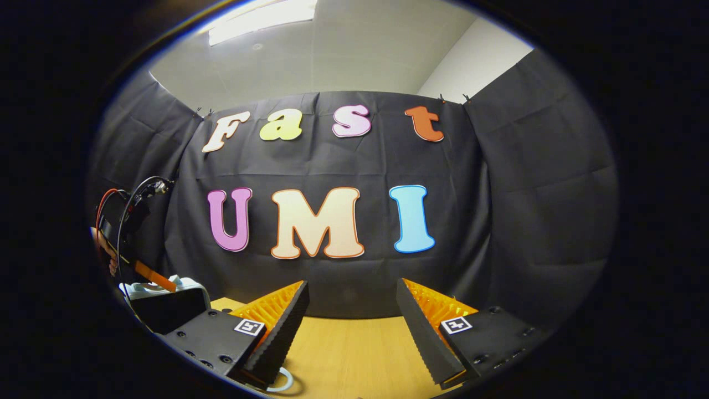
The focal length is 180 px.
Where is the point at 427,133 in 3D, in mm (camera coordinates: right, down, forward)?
(393, -427, 819)

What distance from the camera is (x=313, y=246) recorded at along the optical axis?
2.105 feet

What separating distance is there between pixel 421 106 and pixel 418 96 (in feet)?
0.410

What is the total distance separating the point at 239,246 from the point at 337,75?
238.2cm

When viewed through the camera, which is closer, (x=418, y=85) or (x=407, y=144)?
(x=407, y=144)

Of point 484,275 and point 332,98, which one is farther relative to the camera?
point 332,98

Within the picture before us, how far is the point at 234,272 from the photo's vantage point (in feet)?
1.992

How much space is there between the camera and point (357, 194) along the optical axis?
711mm

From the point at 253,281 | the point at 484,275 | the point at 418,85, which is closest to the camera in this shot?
the point at 253,281

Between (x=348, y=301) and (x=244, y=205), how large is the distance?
2.048 feet

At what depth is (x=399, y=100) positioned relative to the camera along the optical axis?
2.897 ft

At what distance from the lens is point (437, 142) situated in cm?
81.1

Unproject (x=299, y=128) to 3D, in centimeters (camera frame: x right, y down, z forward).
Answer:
(-27.9, -44.0, 79.6)

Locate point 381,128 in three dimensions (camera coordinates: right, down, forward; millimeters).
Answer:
(140, -440, 819)

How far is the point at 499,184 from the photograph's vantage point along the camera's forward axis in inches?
27.51

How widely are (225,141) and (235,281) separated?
33.37 inches

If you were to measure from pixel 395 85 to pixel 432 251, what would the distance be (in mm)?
2473

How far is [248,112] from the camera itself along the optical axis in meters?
0.825

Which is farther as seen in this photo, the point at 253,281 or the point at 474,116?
the point at 474,116

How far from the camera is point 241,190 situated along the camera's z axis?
665mm

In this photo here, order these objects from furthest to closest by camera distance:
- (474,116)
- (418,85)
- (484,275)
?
1. (418,85)
2. (474,116)
3. (484,275)

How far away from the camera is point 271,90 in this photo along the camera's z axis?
1.802 metres

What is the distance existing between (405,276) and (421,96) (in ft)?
3.946
